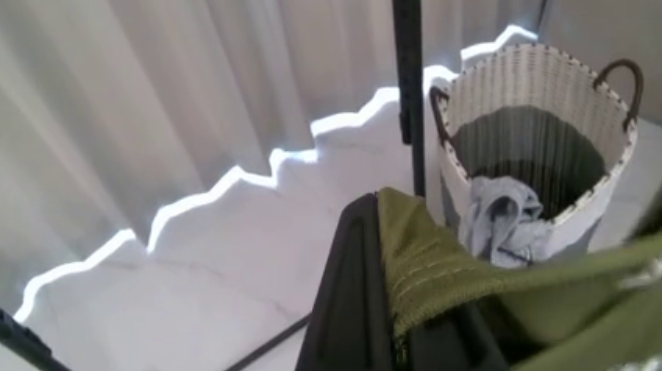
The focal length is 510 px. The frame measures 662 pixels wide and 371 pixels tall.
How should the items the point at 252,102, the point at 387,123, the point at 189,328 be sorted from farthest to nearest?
1. the point at 387,123
2. the point at 252,102
3. the point at 189,328

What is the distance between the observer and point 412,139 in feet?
3.072

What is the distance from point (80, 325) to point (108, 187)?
37.6 cm

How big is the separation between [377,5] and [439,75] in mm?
397

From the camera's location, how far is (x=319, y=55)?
1.543 meters

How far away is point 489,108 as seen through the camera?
1.188m

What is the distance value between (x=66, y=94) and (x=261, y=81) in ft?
1.661

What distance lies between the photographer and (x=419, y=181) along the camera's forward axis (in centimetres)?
101.0

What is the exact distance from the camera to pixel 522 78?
116.3cm

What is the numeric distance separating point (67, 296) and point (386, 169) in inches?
39.17

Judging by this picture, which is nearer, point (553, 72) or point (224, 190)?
point (553, 72)

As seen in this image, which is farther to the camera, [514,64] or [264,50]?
[264,50]

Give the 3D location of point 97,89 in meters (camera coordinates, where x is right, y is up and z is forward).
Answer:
(-0.568, 0.233, 1.258)

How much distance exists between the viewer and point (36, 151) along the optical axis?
1250 millimetres

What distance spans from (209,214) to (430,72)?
2.990 ft

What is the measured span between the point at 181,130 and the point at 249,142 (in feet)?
0.650

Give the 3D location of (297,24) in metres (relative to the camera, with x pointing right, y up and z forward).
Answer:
(-0.091, 0.446, 1.443)

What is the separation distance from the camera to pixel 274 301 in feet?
4.228

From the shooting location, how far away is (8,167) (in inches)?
48.43

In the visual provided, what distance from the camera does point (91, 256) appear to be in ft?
4.844

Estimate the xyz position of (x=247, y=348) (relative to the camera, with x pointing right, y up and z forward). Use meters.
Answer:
(-0.201, -0.397, 1.205)

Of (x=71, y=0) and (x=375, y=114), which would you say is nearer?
(x=71, y=0)

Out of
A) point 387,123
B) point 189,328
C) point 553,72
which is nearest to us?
point 553,72
